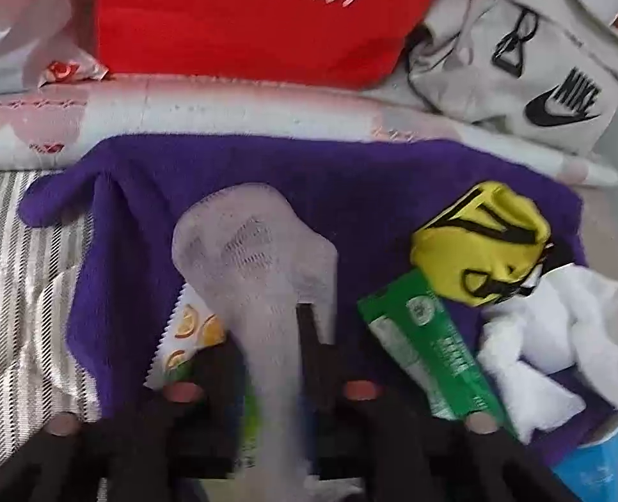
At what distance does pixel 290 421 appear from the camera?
0.115m

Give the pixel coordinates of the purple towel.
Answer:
(340,188)

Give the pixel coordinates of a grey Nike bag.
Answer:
(532, 60)

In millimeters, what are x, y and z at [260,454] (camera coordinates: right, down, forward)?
(-14, 65, 111)

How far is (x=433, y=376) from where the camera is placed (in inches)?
7.55

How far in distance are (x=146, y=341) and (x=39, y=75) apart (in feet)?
0.540

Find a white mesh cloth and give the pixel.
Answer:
(251, 258)

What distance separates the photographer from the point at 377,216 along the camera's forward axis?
234 mm

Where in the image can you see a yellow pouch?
[481, 245]

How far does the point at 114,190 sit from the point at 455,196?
0.216m

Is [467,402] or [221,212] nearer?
[221,212]

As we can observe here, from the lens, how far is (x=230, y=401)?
0.079 m

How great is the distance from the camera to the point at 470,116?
1.011ft

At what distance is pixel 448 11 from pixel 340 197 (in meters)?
0.197

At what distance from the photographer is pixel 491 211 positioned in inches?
9.90

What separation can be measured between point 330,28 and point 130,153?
0.527 feet

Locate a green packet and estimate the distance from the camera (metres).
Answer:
(430, 360), 0.197 metres

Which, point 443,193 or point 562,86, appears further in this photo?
point 562,86

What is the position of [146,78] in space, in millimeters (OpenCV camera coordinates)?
(-109, -116, 231)

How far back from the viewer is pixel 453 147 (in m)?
0.241

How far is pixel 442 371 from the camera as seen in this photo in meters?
0.196

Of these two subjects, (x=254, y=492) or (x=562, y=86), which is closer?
(x=254, y=492)
